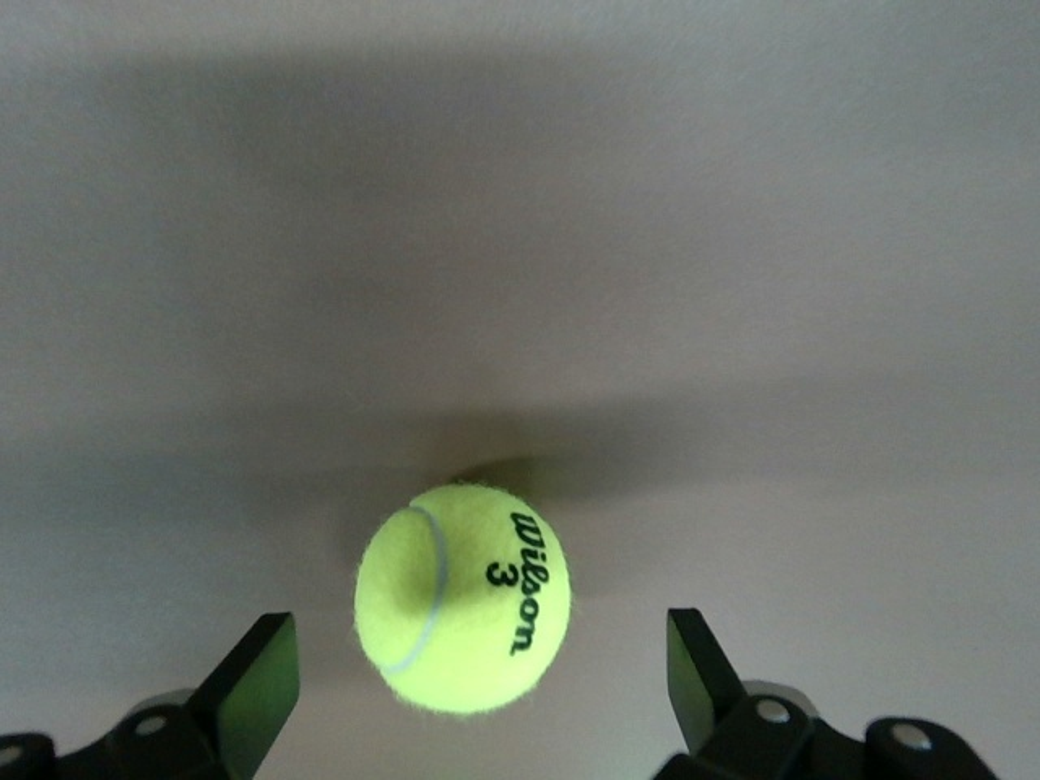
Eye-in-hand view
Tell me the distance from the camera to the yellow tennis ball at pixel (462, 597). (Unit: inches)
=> 7 in
